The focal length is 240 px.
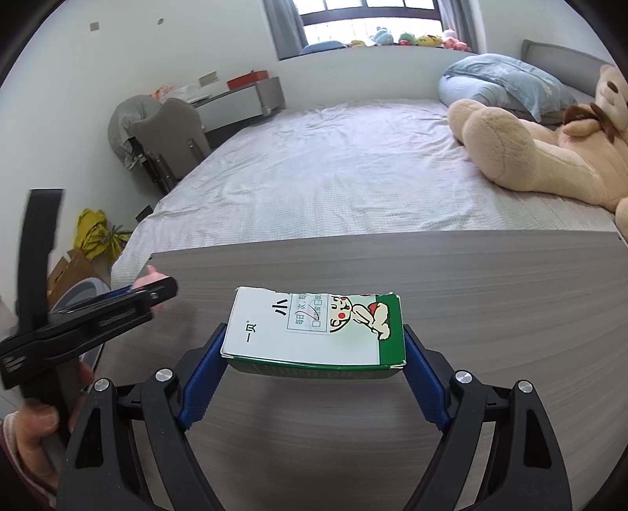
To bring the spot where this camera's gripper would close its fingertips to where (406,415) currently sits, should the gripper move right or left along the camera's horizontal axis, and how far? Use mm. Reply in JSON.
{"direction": "right", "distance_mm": 57}

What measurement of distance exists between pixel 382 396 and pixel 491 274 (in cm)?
14.5

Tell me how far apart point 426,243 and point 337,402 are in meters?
0.166

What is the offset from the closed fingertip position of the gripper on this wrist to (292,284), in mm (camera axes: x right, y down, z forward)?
(-21, -17, 91)

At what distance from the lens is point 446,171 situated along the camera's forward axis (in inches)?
19.36

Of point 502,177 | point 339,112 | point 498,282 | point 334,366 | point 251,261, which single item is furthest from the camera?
point 339,112

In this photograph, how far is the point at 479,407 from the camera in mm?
52

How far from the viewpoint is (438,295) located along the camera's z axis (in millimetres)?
178

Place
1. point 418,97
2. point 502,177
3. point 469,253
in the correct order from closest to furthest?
point 469,253, point 502,177, point 418,97

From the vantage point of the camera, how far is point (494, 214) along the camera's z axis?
358 mm

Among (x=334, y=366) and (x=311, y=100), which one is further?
(x=311, y=100)

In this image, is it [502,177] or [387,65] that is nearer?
[502,177]

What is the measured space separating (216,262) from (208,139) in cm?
137.1

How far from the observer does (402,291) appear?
0.622 ft

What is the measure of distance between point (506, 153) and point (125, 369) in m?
0.683

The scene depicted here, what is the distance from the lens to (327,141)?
2.465 ft

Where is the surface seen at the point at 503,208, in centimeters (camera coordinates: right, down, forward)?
(37.9, -11.0, 36.5)

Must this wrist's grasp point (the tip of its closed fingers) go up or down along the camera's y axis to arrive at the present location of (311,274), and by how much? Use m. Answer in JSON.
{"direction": "up", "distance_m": 0.026}

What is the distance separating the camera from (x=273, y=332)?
10.0 cm

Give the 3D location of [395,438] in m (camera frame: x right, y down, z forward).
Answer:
(0.050, 0.108, 0.114)

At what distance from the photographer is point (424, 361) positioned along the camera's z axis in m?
0.082

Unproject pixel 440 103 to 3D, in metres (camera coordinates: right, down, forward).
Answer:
(0.757, -0.956, 1.062)

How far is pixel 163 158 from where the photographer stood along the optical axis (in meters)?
1.113

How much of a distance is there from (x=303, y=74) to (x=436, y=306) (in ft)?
5.556

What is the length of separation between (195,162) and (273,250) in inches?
47.34

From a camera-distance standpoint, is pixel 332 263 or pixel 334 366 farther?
pixel 332 263

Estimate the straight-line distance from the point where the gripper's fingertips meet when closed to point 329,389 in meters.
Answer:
0.053
